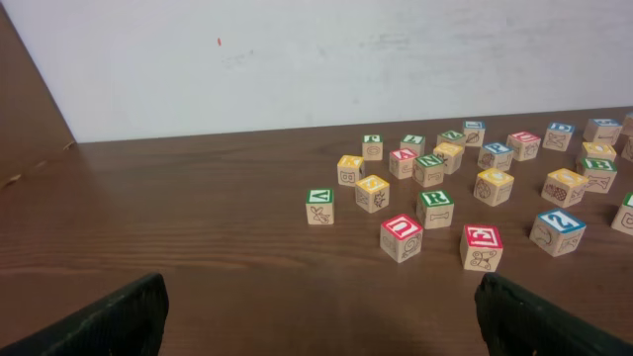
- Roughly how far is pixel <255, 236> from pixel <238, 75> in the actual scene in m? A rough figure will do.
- 0.34 metres
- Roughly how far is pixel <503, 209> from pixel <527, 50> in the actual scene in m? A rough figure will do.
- 0.34 metres
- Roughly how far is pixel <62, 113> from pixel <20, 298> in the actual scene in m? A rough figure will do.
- 0.45 metres
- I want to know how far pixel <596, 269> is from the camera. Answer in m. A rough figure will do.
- 0.29 metres
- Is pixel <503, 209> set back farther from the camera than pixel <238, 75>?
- no
